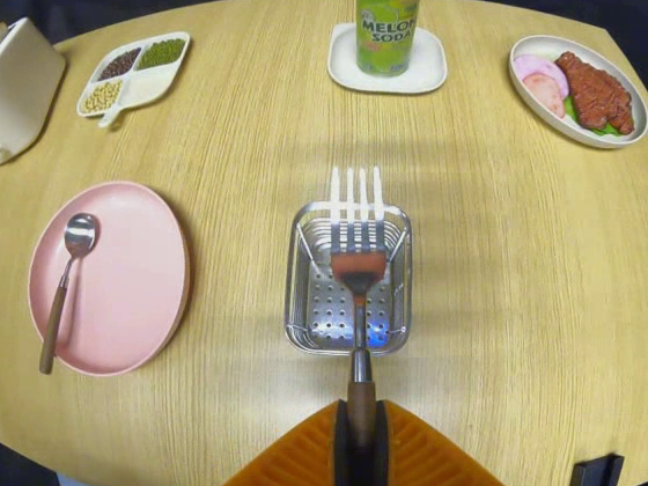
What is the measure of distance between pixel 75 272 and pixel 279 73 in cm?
35.2

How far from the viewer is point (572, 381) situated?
27.3cm

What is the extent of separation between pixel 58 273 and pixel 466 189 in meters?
0.444

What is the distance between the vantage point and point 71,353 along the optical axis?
12.26 inches

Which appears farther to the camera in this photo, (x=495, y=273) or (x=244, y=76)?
(x=244, y=76)

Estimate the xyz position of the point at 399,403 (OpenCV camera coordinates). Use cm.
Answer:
(6.1, 15.5, 28.9)

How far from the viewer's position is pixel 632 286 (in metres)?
0.290

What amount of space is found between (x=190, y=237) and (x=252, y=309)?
104 millimetres

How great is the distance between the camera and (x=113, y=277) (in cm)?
34.5

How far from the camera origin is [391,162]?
36.0 centimetres

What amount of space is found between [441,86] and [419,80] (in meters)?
0.026

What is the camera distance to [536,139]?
35.1 centimetres

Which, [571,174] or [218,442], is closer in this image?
[218,442]

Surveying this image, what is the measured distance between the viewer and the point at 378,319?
0.984 ft

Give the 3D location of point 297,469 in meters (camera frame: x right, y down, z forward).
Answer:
(-0.009, 0.074, 0.090)

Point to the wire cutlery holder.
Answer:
(351,295)

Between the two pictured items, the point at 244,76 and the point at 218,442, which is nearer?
the point at 218,442

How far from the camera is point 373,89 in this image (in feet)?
1.259
